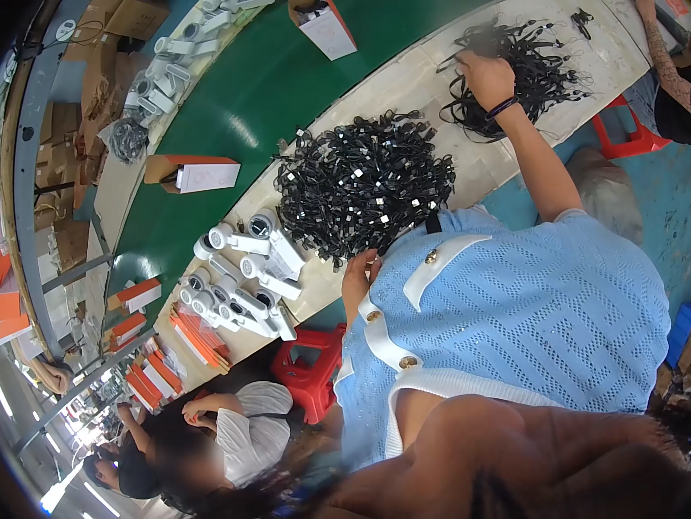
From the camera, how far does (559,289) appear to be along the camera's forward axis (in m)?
0.14

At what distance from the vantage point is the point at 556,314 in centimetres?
13.2

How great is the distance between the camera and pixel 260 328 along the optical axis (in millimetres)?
694

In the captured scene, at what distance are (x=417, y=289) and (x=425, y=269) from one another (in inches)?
0.84

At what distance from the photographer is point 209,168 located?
0.52 m

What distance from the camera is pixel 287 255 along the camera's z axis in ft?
2.04

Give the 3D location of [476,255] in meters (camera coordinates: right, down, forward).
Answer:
(0.111, -0.002, 0.206)

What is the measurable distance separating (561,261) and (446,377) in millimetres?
126

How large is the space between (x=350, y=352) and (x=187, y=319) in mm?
691

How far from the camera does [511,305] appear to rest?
6.50 inches

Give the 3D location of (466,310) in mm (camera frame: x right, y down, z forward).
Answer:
(100, 43, 204)

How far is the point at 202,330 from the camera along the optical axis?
0.75m

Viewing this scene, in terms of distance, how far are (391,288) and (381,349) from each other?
0.230 ft

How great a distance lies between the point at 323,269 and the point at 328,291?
0.06 m

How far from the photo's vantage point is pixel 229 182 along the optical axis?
60.2cm

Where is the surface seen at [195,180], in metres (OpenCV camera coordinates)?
(-0.331, -0.169, 0.498)

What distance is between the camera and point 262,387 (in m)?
1.01
